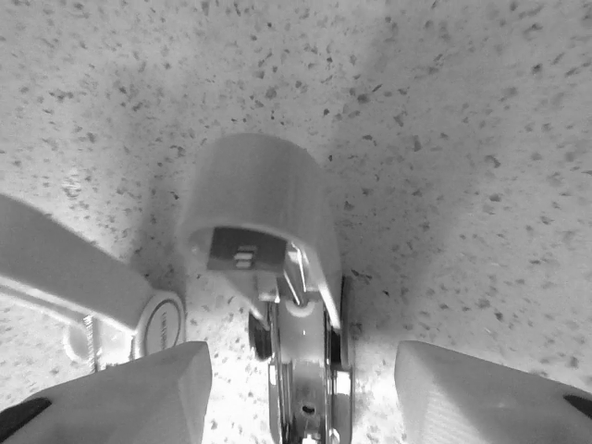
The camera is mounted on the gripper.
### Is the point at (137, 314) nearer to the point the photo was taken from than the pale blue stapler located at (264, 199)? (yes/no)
No.

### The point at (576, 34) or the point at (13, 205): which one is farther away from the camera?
point at (576, 34)

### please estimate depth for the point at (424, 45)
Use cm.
10.4

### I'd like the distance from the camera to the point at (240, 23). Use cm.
11.5

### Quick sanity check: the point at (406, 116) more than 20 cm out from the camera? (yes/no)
No.

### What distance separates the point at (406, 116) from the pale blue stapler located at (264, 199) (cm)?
7.5

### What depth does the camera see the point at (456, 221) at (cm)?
10.7

